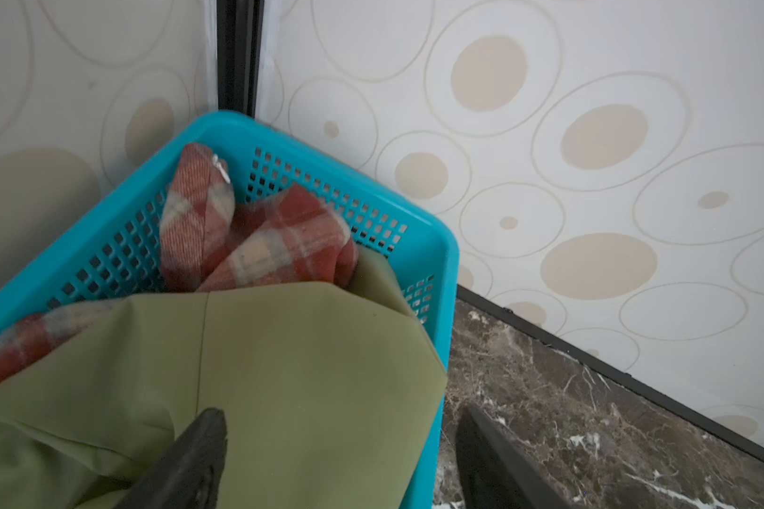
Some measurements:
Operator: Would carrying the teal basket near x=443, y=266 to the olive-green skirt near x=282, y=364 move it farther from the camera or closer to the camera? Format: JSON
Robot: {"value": "closer"}
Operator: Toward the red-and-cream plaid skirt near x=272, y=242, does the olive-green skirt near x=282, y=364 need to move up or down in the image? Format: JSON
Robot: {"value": "up"}
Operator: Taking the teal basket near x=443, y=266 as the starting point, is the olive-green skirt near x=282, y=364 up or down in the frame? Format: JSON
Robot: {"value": "down"}
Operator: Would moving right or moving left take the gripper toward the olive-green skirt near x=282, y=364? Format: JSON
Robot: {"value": "left"}
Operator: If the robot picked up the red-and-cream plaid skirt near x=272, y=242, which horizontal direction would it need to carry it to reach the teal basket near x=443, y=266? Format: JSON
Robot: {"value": "right"}
